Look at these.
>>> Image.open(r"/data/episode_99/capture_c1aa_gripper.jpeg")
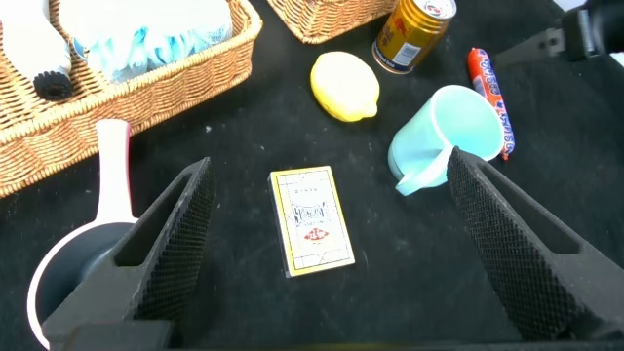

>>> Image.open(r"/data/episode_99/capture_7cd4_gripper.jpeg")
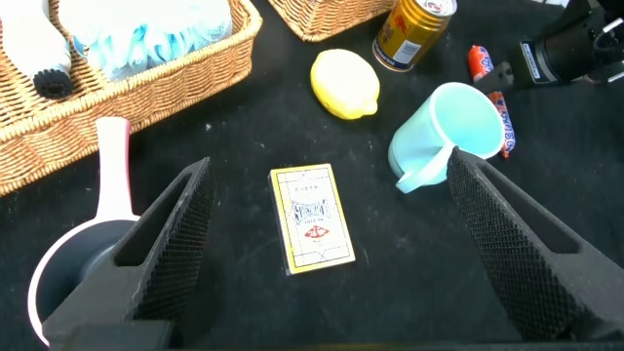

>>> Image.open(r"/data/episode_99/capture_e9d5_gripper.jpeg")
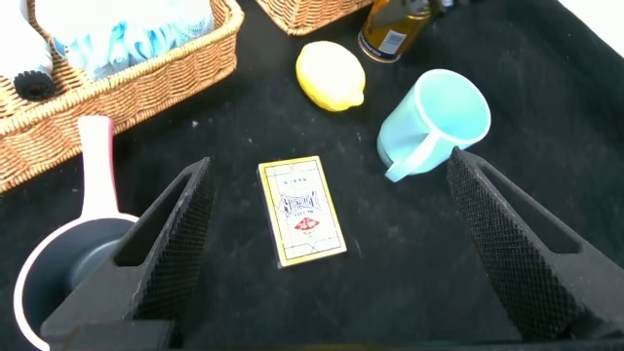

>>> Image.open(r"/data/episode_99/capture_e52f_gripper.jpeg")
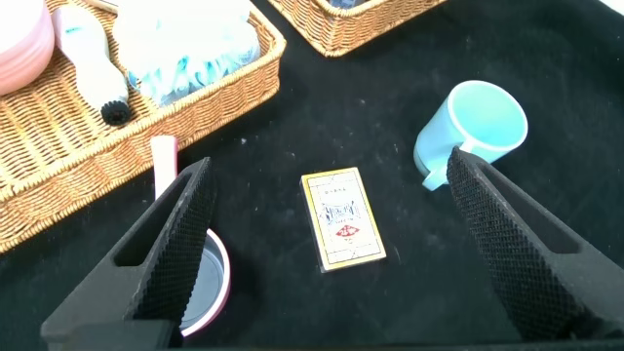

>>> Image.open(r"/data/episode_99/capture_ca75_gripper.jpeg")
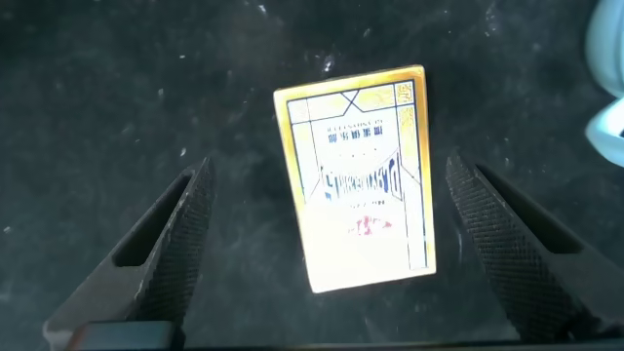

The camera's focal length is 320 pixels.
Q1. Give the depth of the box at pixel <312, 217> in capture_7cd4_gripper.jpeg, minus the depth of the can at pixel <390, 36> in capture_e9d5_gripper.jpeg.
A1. -9.7 cm

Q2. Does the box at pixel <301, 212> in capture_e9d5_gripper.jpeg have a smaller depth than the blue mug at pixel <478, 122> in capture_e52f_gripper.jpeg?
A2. yes

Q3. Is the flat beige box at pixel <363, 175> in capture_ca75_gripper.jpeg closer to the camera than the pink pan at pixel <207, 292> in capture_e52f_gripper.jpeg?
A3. yes

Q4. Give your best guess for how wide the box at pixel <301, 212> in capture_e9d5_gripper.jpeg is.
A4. about 6.1 cm

